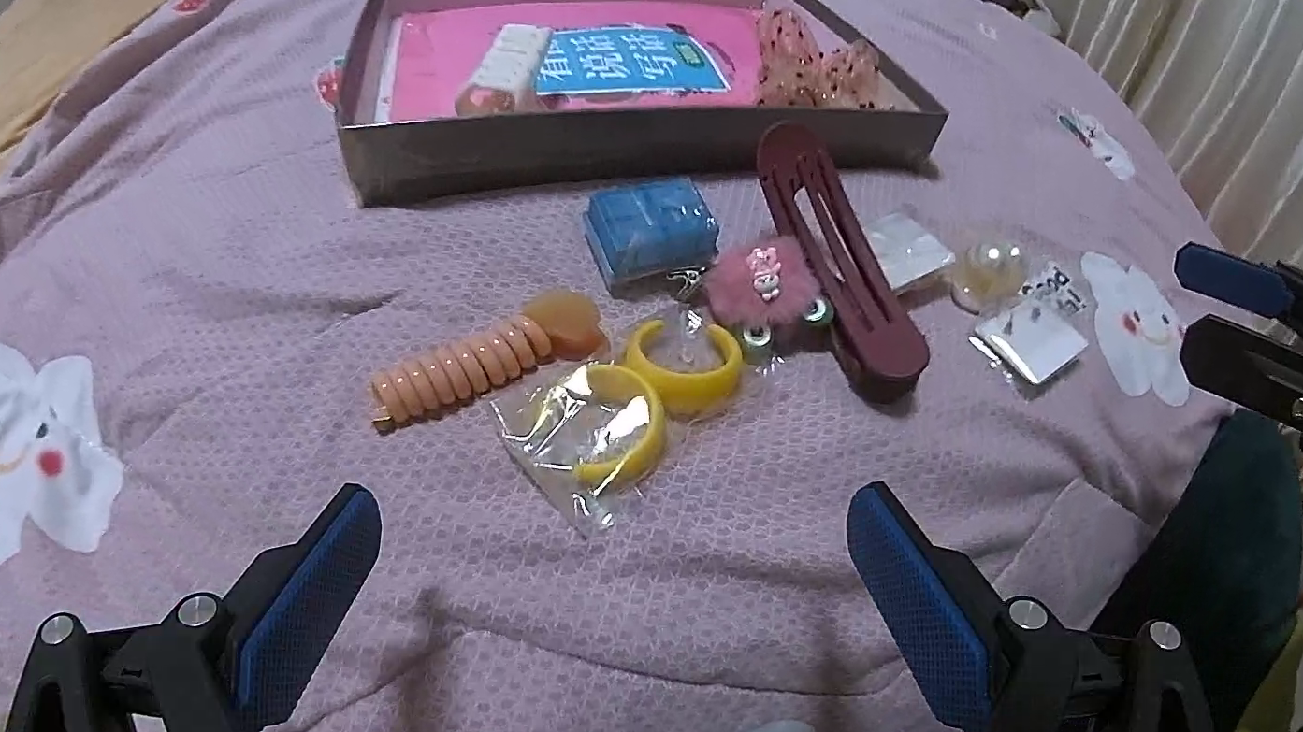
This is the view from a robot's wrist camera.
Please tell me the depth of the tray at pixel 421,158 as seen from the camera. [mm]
Roughly 212 millimetres from the viewpoint.
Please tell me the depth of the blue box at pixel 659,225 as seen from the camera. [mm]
Roughly 204 millimetres from the viewpoint.
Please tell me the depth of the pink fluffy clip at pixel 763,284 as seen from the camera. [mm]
Roughly 186 millimetres from the viewpoint.
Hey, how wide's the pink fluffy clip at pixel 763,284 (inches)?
It's about 1.5 inches across.
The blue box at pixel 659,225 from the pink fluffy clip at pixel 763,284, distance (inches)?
1.7 inches
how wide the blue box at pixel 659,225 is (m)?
Roughly 0.046 metres.
